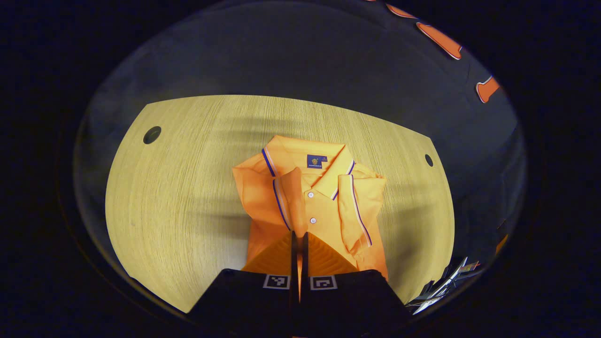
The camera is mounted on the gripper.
Depth to the surface at [420, 210], please. Round it.

Approximately 29 centimetres.

How much is the distance from the table at pixel [178, 197] to the surface at [207, 191]? Round it.

~6 centimetres

Of the surface at [207, 191] and the surface at [222, 257], which is a longer way from the camera?

I think the surface at [207, 191].

Estimate how far from the lens the table at pixel [178, 197] is. Round it.

Looks like 19 centimetres.

Would you say the surface at [182, 186] or the surface at [370, 123] is farther from the camera?

The surface at [370, 123], by depth.

If I'm looking through this camera, how far away is the surface at [228, 166]? Round it.

Approximately 25 centimetres.

